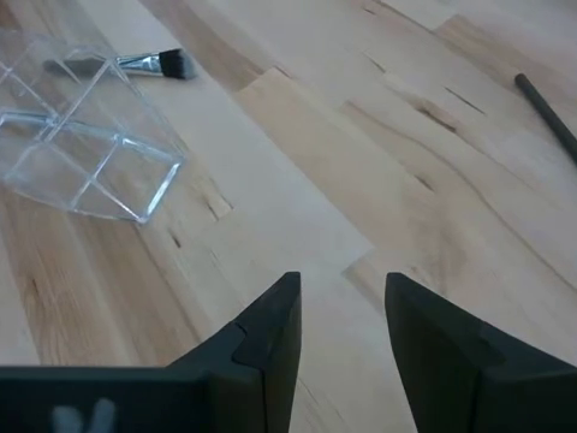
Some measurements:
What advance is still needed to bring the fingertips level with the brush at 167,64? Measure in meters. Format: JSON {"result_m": 0.203}
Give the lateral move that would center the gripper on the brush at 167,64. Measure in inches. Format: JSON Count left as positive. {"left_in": 4.4}
